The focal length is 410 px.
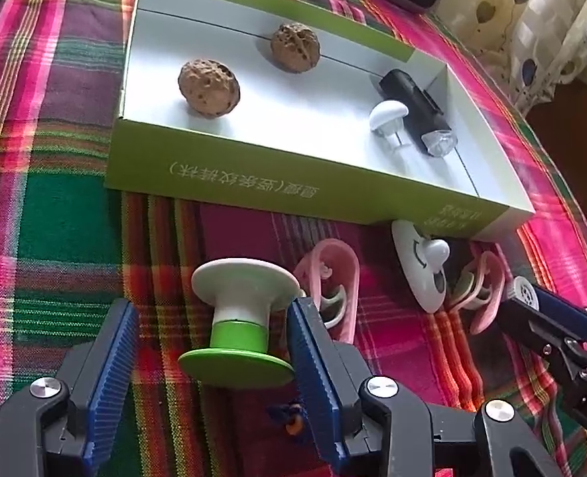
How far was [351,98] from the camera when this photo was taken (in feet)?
0.836

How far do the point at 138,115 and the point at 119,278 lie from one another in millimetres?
78

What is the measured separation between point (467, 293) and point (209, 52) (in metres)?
0.190

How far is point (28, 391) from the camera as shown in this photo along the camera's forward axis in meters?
0.069

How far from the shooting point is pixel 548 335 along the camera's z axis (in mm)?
187

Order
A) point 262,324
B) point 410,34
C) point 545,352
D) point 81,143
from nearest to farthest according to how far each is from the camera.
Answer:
point 262,324
point 81,143
point 545,352
point 410,34

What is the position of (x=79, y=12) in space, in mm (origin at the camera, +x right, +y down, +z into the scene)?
(-118, -131, 184)

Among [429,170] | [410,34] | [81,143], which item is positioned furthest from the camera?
[410,34]

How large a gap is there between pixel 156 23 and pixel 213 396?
204 mm

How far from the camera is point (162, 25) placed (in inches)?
8.20

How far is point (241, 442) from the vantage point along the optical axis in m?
0.119

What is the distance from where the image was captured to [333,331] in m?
0.144

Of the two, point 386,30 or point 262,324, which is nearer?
point 262,324

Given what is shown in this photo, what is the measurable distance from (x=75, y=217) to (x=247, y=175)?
0.210ft

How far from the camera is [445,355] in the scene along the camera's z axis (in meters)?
0.180

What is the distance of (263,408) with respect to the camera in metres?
0.128

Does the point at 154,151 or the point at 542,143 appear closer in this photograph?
the point at 154,151

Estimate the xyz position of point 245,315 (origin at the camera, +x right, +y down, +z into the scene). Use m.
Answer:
(-0.013, 0.021, 0.112)

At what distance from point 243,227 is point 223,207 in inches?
0.45

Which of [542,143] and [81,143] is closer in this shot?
[81,143]

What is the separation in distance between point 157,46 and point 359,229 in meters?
0.144

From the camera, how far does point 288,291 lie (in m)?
0.120

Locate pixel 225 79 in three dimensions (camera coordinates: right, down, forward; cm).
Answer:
(-2.8, -6.9, 16.6)
